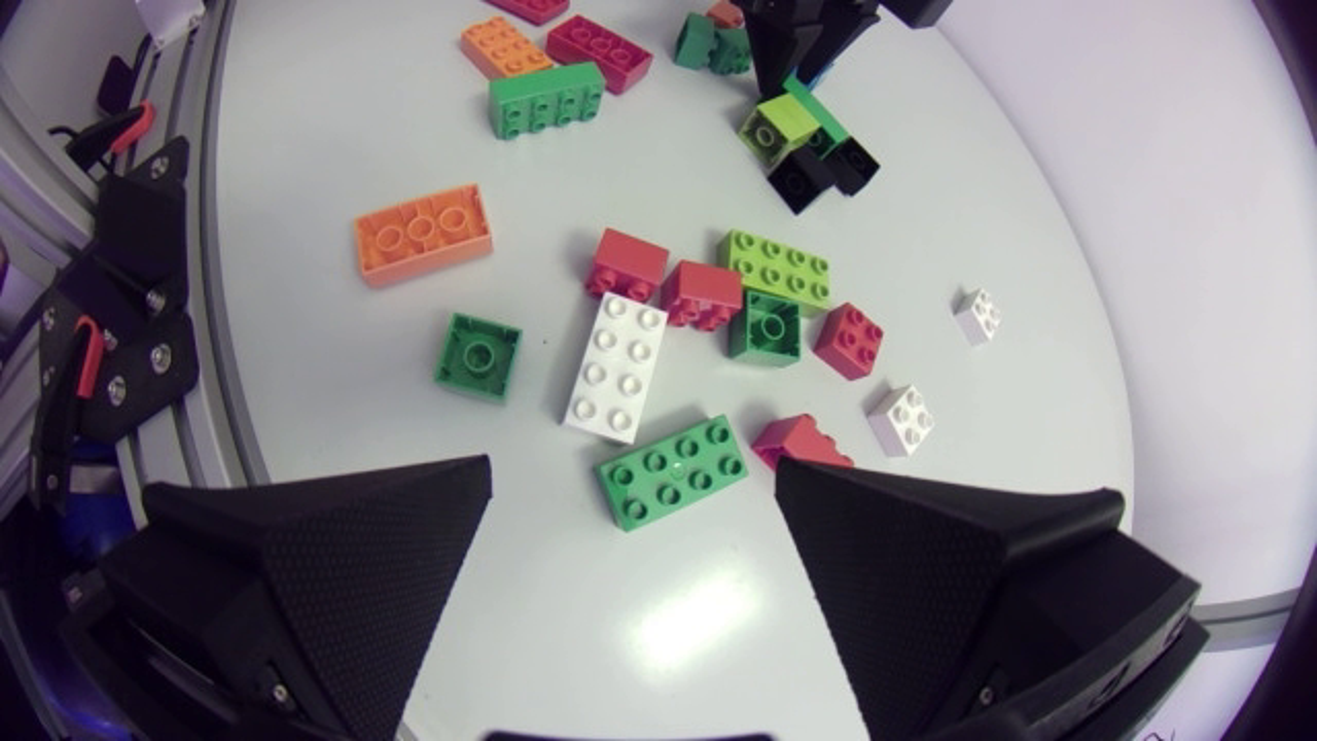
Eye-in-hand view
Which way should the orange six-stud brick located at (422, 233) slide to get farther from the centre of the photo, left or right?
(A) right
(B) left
(B) left
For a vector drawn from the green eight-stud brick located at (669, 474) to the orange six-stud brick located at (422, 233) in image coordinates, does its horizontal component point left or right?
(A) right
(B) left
(B) left
